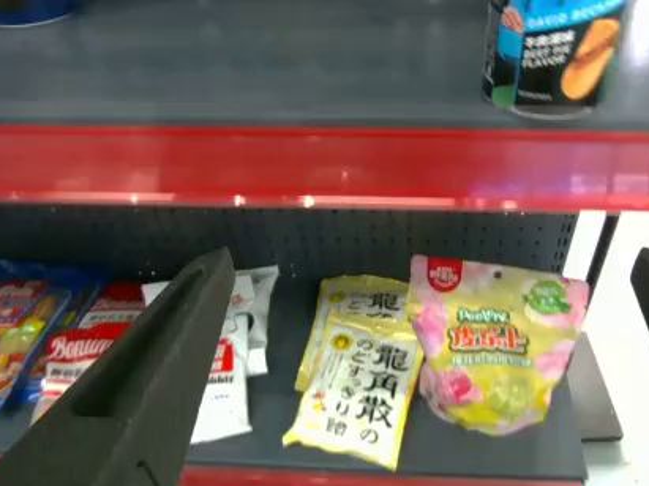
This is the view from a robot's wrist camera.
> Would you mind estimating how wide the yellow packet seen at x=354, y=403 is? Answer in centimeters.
Something like 12.0 cm.
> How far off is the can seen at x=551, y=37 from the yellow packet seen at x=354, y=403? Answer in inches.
18.4 in
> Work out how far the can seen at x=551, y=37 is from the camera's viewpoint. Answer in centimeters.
22.8 cm or so.
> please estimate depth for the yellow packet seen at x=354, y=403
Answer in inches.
It's 24.0 in away.
